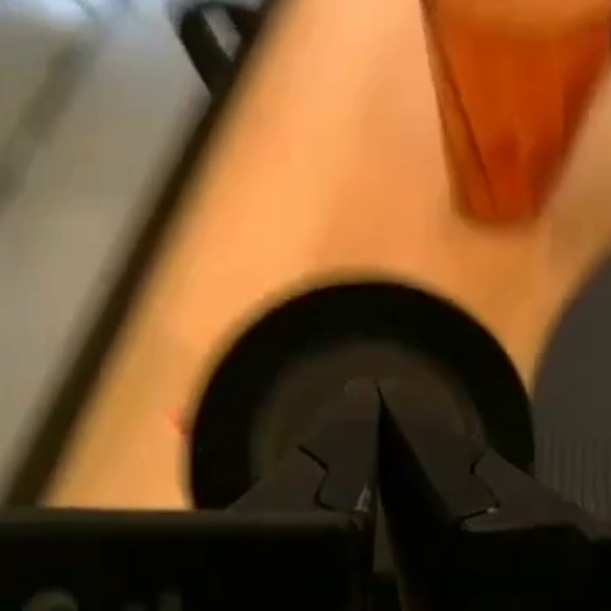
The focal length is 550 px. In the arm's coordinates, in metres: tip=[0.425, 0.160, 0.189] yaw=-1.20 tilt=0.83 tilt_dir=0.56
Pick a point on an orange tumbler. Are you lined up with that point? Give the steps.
Orange tumbler: pixel (523, 51)
Spot straight below the gripper: (422, 515)
Offset right in the picture ≈ 0.059 m
Offset up in the picture ≈ 0.155 m
Picture right, in the arm's axes = (cos(yaw), sin(yaw)) = (cos(-1.20), sin(-1.20)) = (0.362, -0.932)
Picture up, in the arm's axes = (-sin(yaw), cos(yaw)) = (0.932, 0.362)
Move = offset right * picture right + offset up * picture up = 0.059 * (0.362, -0.932) + 0.155 * (0.932, 0.362) = (0.166, 0.001) m
New position = tip + move = (0.425, 0.160) + (0.166, 0.001) = (0.591, 0.161) m
Distance to move = sqrt(0.166^2 + 0.001^2) = 0.166 m
Lined up (within 0.02 m)? 0.166 >= 0.02, so no
